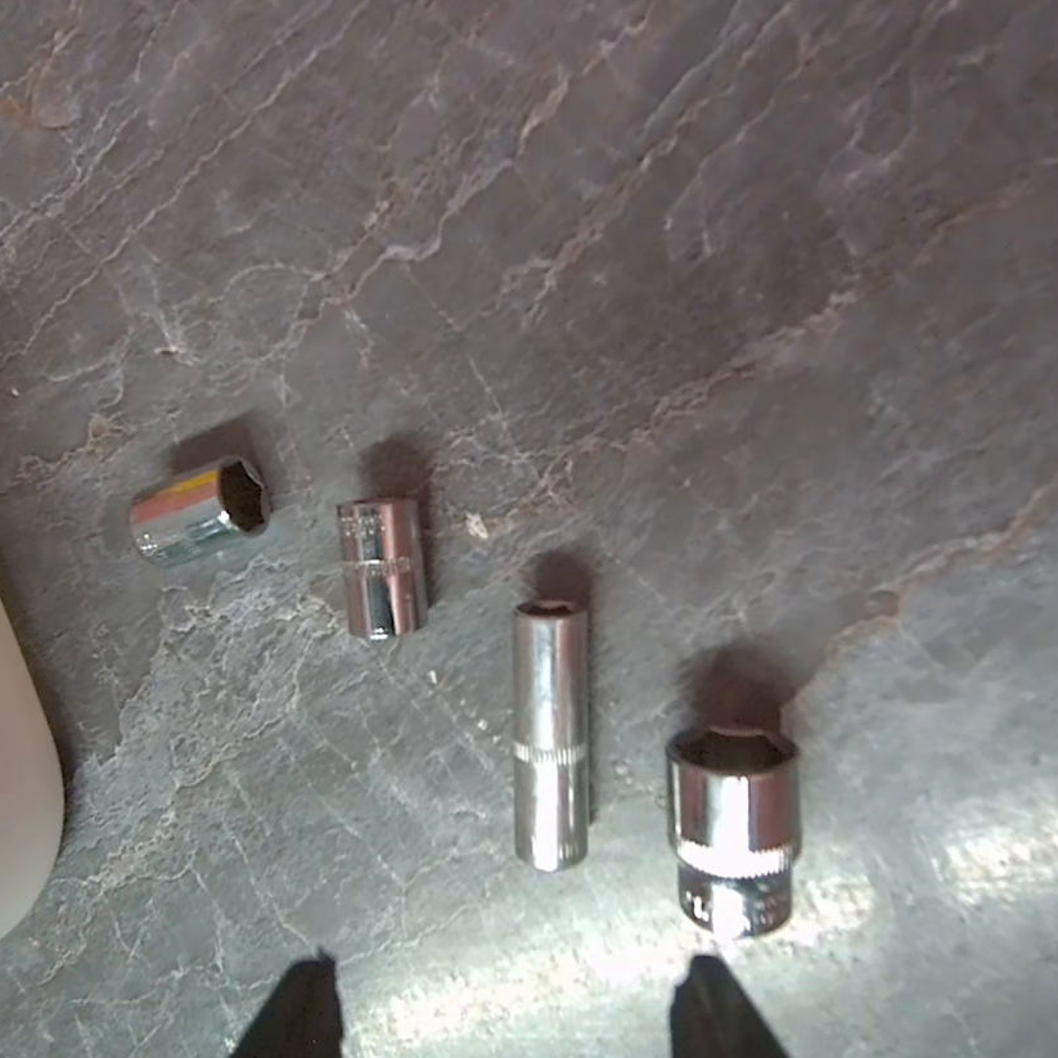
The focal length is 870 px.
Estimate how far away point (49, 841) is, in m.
0.212
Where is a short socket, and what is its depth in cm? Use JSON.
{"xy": [735, 796], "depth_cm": 14.9}
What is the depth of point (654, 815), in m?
0.177
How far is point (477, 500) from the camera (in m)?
0.181
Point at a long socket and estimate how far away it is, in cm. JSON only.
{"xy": [548, 629], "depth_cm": 16.5}
